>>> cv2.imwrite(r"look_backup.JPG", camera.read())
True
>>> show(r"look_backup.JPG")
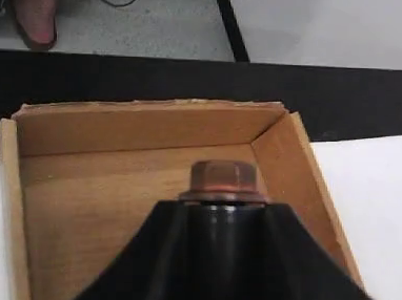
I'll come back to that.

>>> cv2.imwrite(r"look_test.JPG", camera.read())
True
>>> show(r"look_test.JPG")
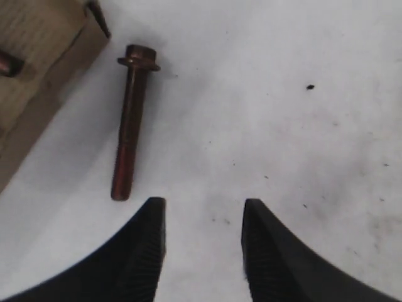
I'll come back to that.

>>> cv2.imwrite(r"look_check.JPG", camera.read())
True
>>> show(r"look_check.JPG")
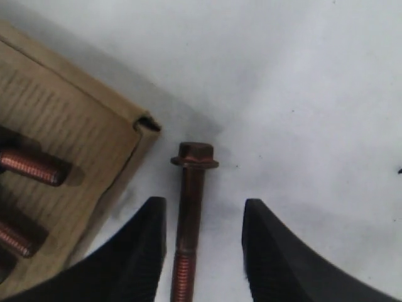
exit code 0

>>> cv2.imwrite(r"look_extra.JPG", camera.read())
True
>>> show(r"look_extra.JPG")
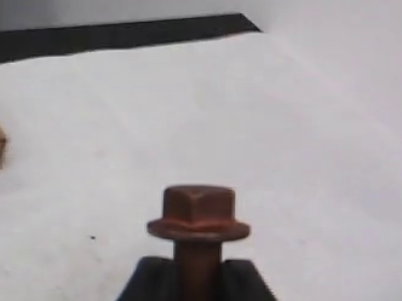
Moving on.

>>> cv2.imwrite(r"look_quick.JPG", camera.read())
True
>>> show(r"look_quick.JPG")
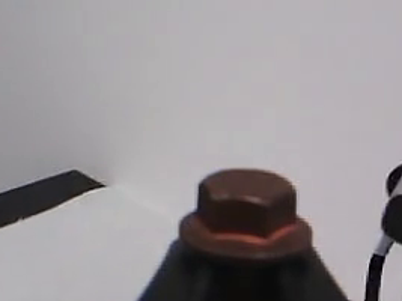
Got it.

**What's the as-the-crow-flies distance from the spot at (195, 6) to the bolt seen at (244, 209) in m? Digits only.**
0.740

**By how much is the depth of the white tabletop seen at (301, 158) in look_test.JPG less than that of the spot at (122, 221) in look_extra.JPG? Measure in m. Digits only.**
0.375

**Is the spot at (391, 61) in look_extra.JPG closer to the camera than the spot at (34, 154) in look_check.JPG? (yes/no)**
no

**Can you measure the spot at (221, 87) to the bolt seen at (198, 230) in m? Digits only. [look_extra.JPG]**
0.691

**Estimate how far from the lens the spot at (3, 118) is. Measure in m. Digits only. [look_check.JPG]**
0.144

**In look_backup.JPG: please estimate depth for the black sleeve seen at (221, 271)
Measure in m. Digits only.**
0.108

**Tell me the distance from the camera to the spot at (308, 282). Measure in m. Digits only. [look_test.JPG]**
0.066

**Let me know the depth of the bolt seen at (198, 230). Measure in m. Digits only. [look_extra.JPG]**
0.112

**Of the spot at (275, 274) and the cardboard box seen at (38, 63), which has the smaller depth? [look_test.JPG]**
spot at (275, 274)

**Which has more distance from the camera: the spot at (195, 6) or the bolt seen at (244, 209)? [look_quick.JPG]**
spot at (195, 6)

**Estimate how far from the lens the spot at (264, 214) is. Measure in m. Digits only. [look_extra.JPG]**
0.636

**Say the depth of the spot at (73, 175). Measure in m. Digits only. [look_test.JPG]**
0.167

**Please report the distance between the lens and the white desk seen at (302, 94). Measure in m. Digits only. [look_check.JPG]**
0.140

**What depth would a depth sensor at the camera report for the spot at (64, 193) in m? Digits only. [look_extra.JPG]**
0.554

